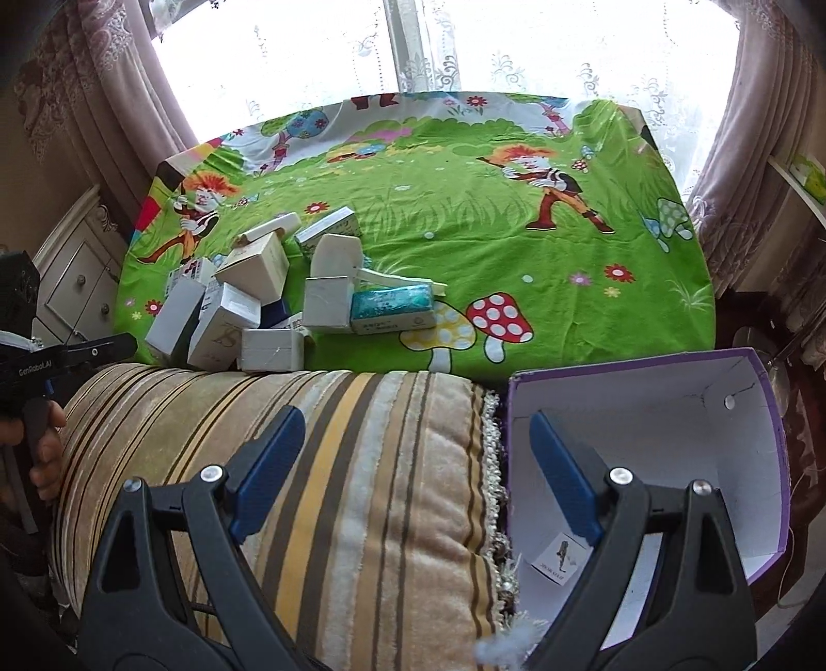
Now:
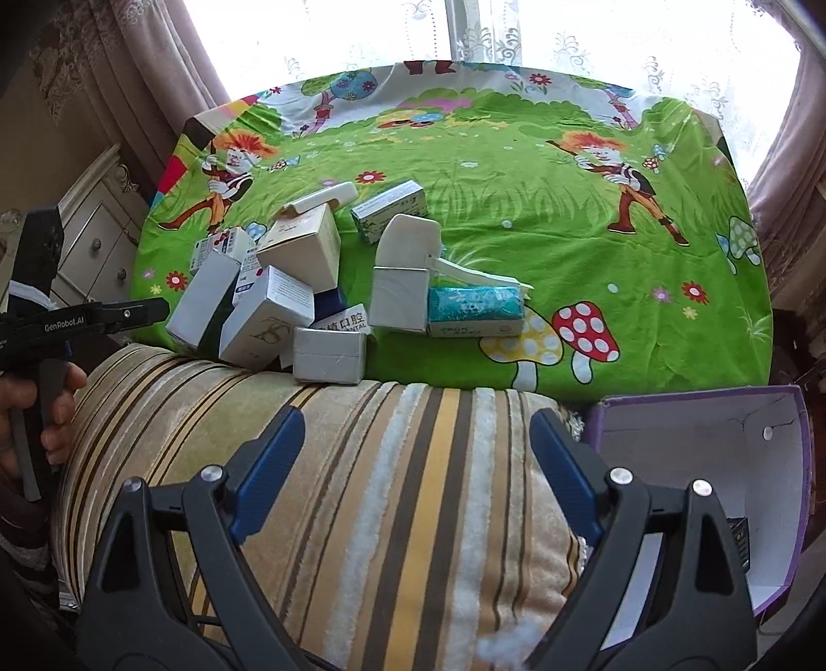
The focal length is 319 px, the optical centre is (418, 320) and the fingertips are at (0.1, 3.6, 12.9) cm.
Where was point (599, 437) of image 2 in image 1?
[510, 409]
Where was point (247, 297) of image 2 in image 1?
[208, 311]
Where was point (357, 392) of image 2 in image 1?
[289, 376]
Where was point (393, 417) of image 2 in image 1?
[311, 389]
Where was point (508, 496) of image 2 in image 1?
[398, 446]
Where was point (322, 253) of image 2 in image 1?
[265, 271]
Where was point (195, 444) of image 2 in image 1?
[163, 421]
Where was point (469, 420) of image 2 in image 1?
[374, 391]
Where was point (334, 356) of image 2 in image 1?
[273, 349]
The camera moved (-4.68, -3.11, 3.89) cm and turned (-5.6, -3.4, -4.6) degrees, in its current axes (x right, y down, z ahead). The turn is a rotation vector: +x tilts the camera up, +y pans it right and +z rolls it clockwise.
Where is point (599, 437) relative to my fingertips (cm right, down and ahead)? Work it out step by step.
In image 1: (510, 409)
Lens distortion: too large to triangulate
Depth by eye ≈ 17.9 cm
Right of the camera ≈ 12.2 cm
Down from the camera ≈ 7.9 cm
Offset = (right, down, depth) − fingertips = (12.2, 7.9, 17.9) − (0.1, 3.6, 12.9) = (12.1, 4.3, 5.0) cm
Between the fingers? no
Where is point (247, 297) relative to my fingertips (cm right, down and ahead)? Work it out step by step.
In image 1: (208, 311)
Lens distortion: too large to triangulate
Depth by eye ≈ 21.5 cm
Right of the camera ≈ -12.9 cm
Down from the camera ≈ -1.7 cm
Offset = (right, down, depth) − fingertips = (-12.9, -1.7, 21.5) − (0.1, 3.6, 12.9) = (-13.0, -5.3, 8.6) cm
Between the fingers? no
